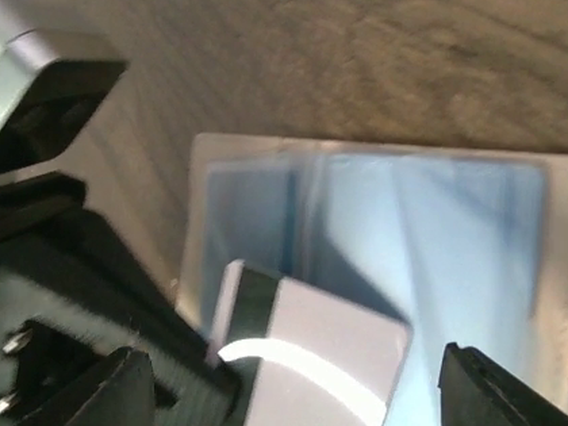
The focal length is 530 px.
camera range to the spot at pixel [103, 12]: 31.6 cm
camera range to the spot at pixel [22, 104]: 12.3 cm
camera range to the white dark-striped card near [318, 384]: 14.7 cm
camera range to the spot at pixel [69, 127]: 15.4 cm
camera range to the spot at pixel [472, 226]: 12.7 cm
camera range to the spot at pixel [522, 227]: 12.0 cm
